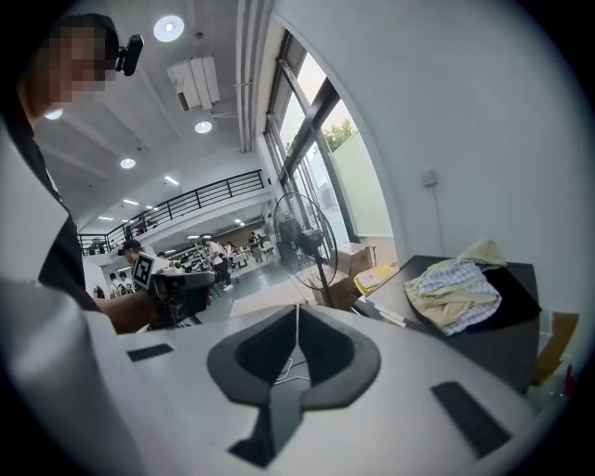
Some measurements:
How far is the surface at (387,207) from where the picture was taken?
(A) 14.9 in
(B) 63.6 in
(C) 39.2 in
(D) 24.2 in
(C)
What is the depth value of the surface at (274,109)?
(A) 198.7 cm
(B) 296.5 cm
(B)
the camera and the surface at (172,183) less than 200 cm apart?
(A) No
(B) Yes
(A)
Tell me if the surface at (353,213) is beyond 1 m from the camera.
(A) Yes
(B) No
(A)
